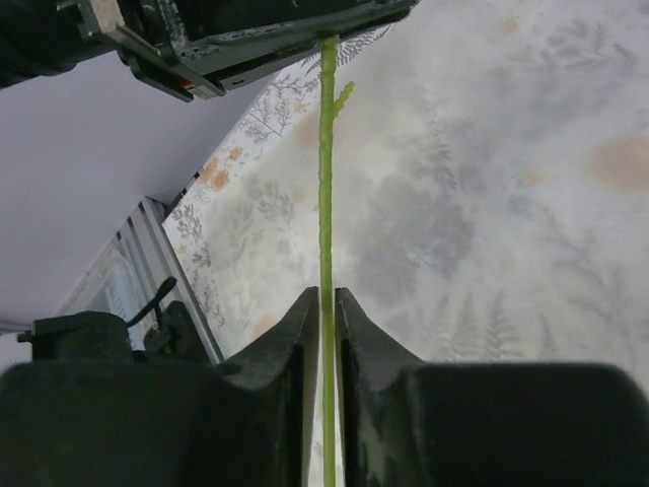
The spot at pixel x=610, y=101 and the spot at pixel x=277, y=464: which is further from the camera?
spot at pixel x=610, y=101
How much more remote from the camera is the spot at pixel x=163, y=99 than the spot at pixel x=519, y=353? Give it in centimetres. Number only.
26.7
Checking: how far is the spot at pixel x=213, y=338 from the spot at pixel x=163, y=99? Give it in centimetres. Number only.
32.0
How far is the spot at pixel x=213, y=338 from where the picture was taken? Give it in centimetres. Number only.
41.5
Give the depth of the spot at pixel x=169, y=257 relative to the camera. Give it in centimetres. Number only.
50.4
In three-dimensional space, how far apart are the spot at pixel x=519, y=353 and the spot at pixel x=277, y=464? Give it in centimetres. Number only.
23.1
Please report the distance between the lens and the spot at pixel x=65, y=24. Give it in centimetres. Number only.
12.9
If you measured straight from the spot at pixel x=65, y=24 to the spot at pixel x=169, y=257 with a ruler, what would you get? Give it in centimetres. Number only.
40.1
